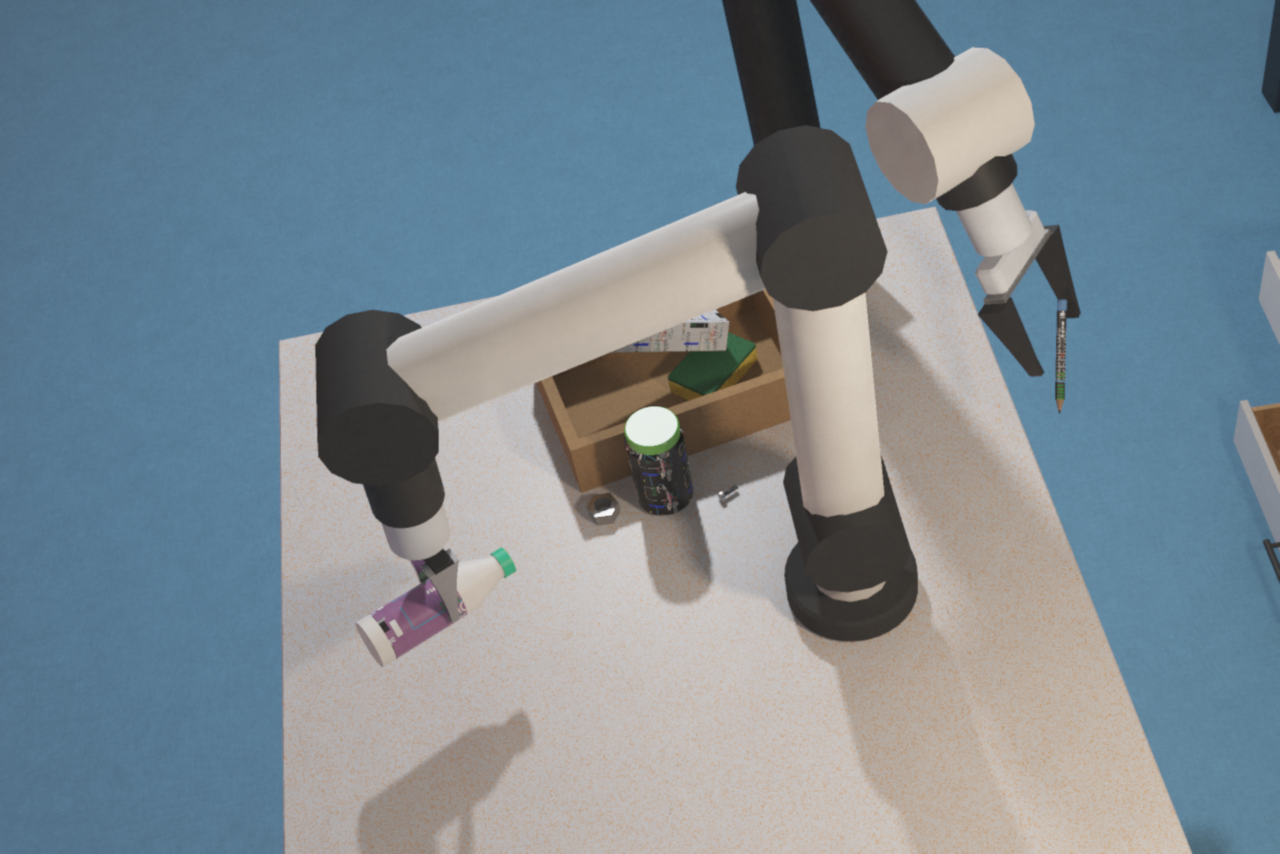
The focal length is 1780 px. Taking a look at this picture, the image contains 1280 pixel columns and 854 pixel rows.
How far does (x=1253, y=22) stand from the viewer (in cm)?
377.3

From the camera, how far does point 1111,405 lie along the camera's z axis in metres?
3.132

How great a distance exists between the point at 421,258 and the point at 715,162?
64.5cm

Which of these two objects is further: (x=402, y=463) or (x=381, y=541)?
(x=381, y=541)

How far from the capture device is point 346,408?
1.513m

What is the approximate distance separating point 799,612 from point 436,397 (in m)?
0.521

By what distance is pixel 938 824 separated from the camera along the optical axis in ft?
5.603

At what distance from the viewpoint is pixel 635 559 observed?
197.2 centimetres

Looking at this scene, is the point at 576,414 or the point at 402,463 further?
the point at 576,414

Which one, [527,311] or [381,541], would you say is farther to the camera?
[381,541]

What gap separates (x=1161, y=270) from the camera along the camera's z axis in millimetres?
3332

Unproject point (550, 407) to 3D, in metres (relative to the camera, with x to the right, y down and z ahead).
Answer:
(-0.104, -0.023, 2.071)

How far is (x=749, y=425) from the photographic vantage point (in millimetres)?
2058

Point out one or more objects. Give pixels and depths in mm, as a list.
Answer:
- sponge (712,369): 2104 mm
- nut (600,503): 2022 mm

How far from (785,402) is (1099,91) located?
194.3cm

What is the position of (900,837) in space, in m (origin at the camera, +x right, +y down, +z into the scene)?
(0.250, 0.394, 1.704)

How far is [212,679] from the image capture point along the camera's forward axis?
301.2 centimetres

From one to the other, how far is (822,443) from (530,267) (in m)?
1.985
